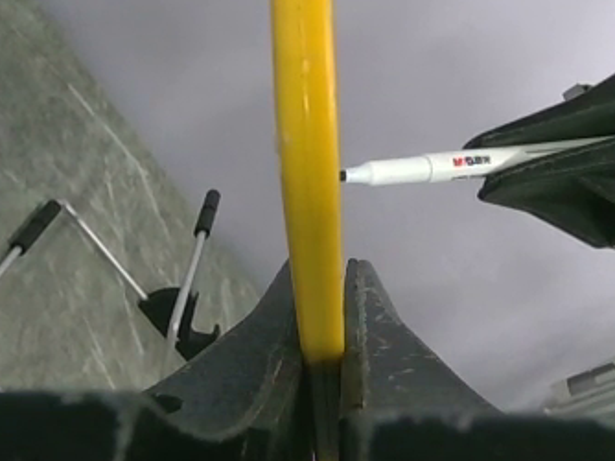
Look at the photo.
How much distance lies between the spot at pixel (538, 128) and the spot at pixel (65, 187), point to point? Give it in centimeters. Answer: 39.2 cm
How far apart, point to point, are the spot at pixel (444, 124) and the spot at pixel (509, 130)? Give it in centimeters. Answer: 44.3 cm
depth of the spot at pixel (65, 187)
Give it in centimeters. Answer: 54.2 cm
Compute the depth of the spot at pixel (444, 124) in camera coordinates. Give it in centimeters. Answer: 68.0 cm
